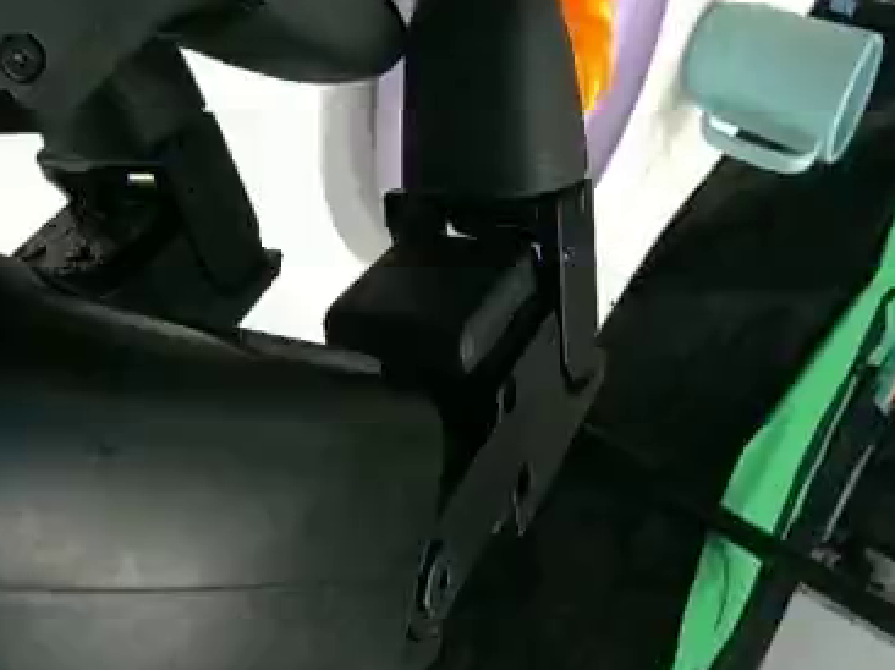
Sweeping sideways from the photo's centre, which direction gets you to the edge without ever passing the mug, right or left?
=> left
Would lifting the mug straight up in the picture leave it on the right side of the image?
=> yes
